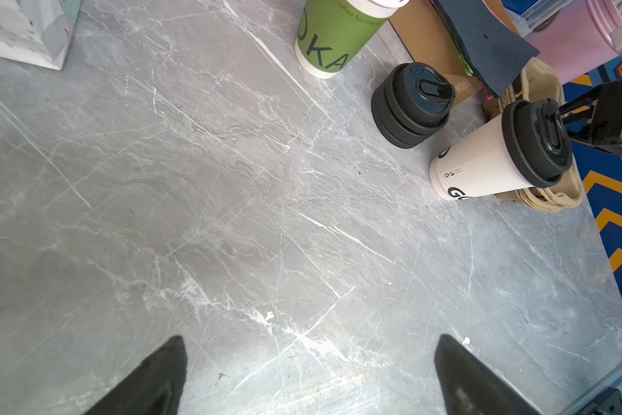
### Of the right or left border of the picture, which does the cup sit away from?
left

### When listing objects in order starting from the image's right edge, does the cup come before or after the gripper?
before

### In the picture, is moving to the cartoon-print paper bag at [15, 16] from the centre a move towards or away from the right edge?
away from

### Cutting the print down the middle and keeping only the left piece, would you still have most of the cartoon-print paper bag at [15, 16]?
yes

